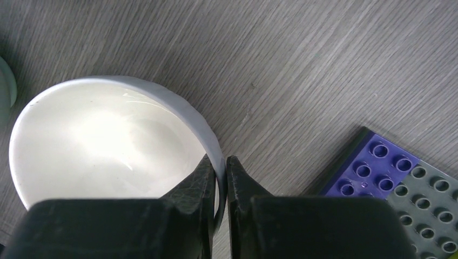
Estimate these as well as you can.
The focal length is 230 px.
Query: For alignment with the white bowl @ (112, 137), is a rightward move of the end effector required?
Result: no
